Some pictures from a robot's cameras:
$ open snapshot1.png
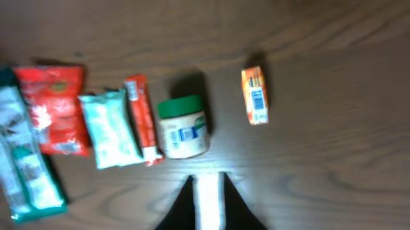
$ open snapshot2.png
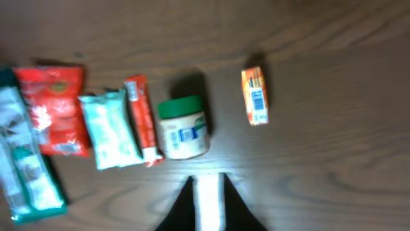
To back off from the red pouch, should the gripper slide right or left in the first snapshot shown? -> Right
